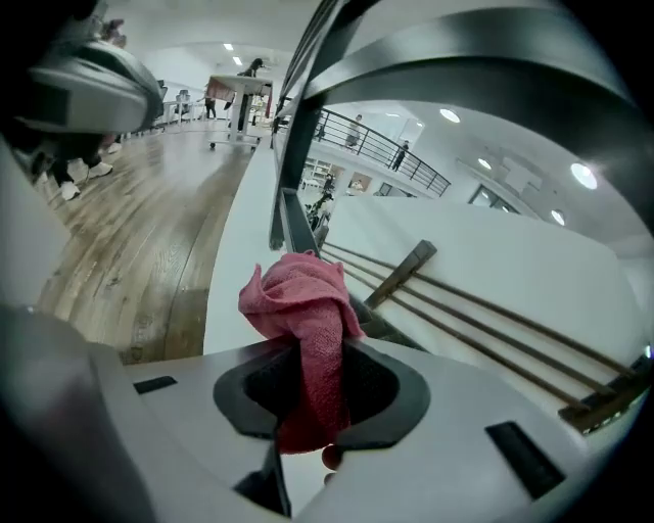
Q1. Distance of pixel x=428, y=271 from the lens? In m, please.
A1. 1.5 meters

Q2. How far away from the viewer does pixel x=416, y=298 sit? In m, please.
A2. 1.5 meters

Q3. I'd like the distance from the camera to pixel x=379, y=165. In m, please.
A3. 4.4 meters

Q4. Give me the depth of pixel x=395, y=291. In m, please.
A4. 1.8 meters

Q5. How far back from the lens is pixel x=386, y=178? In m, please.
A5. 4.8 meters

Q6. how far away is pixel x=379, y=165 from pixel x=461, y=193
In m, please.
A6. 4.5 meters

